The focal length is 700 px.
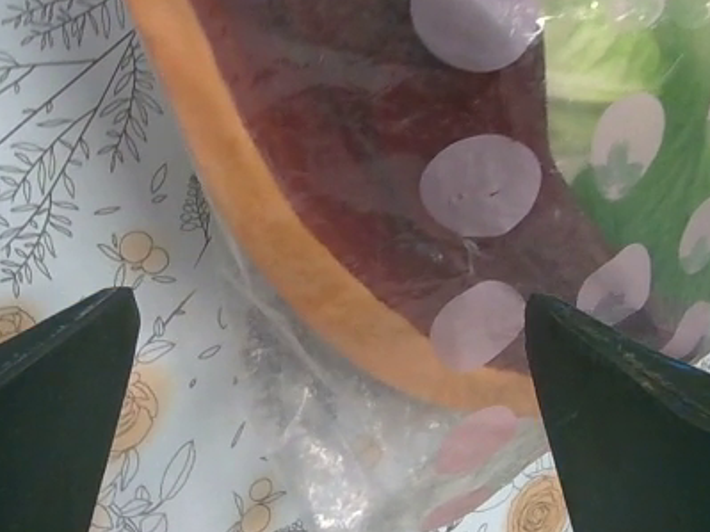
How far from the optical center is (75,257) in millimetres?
201

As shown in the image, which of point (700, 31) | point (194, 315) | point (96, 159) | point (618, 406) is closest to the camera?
point (618, 406)

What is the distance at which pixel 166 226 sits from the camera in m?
0.214

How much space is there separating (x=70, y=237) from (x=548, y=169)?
0.134 metres

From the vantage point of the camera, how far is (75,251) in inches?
7.92

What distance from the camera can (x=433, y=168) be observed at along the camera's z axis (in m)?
0.149

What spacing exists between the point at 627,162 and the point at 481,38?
2.20 inches

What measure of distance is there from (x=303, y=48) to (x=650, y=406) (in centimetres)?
9.1

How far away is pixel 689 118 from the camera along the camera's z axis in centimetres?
17.0

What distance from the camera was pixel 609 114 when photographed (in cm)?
15.6

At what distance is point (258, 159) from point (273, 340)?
9.8cm

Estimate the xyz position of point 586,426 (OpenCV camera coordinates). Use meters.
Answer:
(0.037, 0.026, 0.116)

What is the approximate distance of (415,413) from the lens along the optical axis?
0.655ft

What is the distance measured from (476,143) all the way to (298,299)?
0.061m

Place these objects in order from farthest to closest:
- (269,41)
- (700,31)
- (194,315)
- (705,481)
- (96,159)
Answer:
(194,315), (96,159), (700,31), (269,41), (705,481)

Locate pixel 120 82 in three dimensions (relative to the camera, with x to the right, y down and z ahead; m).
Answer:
(-0.069, -0.054, 0.199)

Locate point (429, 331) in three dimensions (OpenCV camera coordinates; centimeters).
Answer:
(1.9, 1.6, 17.8)

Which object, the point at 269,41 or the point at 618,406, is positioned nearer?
the point at 618,406

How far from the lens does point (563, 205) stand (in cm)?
16.1

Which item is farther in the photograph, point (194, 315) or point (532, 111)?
point (194, 315)

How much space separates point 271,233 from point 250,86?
0.118 feet

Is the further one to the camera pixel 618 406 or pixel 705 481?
pixel 618 406

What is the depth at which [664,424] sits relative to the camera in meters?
0.089
